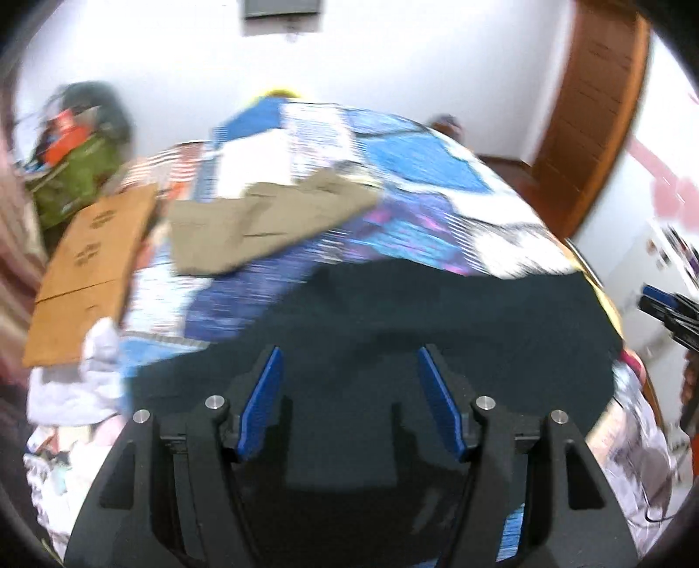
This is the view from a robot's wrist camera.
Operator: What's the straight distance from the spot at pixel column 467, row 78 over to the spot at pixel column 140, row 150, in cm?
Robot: 212.9 cm
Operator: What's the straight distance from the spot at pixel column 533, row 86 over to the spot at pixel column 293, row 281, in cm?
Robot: 244.7 cm
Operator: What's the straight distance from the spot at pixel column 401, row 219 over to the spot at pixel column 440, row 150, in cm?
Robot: 34.5 cm
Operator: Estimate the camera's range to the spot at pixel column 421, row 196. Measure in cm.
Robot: 42.2 cm
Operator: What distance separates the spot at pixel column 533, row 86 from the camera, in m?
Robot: 1.345 m
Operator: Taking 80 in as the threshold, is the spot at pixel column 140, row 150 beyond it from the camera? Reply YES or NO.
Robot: NO
